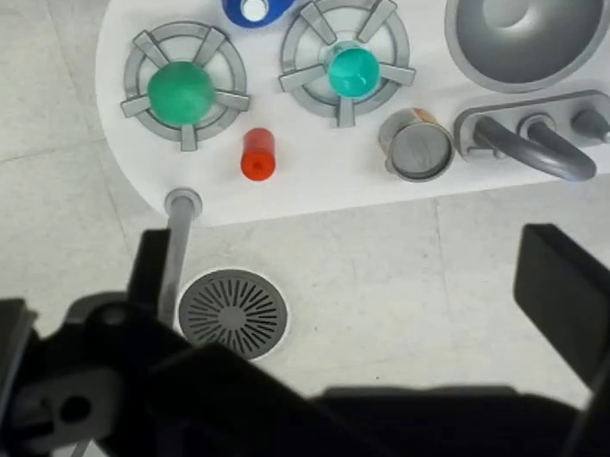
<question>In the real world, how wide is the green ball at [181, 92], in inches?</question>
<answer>2.6</answer>
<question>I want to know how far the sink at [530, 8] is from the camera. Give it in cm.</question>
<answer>67.2</answer>
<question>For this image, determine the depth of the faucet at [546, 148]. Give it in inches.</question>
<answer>23.1</answer>
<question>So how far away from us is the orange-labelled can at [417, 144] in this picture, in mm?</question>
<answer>640</answer>
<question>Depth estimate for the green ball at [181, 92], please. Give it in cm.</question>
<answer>61.7</answer>
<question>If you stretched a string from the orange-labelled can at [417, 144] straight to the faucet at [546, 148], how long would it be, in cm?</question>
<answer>11.7</answer>
